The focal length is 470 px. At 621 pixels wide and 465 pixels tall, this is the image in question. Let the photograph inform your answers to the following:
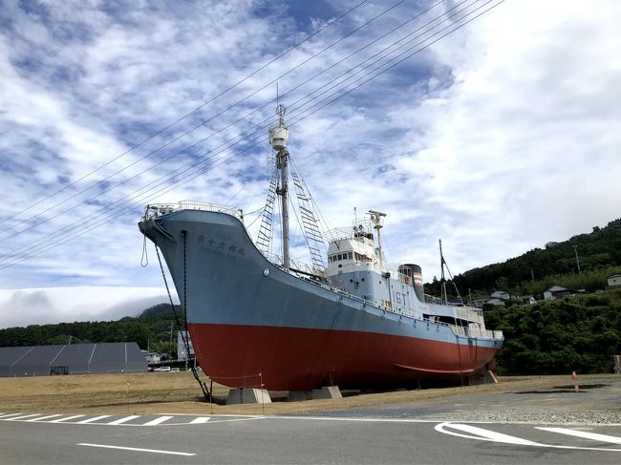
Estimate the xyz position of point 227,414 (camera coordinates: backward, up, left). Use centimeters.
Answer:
(-1477, -574, 260)

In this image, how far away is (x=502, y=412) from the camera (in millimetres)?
12844

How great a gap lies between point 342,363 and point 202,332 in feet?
24.4

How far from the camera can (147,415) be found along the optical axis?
14.8 metres

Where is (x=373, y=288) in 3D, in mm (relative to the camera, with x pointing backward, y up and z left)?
(-27781, -3337, -3705)

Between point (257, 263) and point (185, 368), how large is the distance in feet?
194

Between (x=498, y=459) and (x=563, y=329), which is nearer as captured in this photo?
(x=498, y=459)

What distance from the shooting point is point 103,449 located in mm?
8312

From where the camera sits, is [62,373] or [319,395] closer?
[319,395]

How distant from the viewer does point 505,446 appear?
726cm

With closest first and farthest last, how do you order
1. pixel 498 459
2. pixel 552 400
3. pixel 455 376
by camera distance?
1. pixel 498 459
2. pixel 552 400
3. pixel 455 376

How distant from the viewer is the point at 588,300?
71438mm

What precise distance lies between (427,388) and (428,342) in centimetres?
470

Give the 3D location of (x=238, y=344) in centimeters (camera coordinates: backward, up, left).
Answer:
(-2052, -489, 315)

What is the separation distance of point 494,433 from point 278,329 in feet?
43.7

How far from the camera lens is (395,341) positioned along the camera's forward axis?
87.1 ft

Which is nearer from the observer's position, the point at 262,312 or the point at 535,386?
the point at 262,312

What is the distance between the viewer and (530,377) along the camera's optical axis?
4591cm

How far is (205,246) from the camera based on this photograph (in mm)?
20344

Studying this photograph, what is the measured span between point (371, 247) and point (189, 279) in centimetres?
1408

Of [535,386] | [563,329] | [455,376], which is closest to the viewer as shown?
[535,386]

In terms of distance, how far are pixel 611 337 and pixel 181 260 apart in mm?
51384

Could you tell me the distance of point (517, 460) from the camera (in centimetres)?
621
